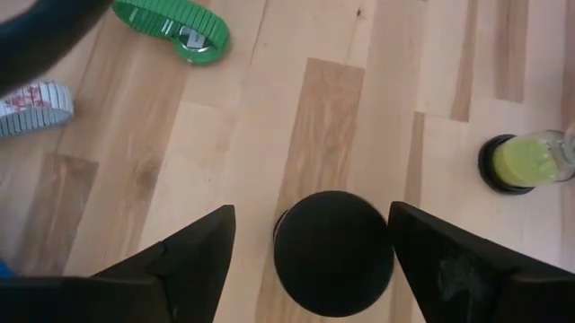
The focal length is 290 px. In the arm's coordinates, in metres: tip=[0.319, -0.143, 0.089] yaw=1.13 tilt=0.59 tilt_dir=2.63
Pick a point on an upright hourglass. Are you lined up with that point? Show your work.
Upright hourglass: at (333, 253)
Going straight down, the gripper lands at: (316, 215)
Error right in the image ~ 0.006 m
Error up in the image ~ -0.014 m
Image right, in the arm's axes = (cos(yaw), sin(yaw)) = (cos(1.13), sin(1.13)) = (0.427, 0.904)
Image up, in the arm's axes = (-sin(yaw), cos(yaw)) = (-0.904, 0.427)
Move = error right * image right + error up * image up = 0.006 * (0.427, 0.904) + (-0.014) * (-0.904, 0.427) = (0.015, -0.001) m
Goal = tip + move = (0.319, -0.143) + (0.015, -0.001) = (0.334, -0.144) m
Distance to move = sqrt(0.015**2 + (-0.001)**2) = 0.015 m
Lined up (within 0.02 m)? 0.015 < 0.02, so yes
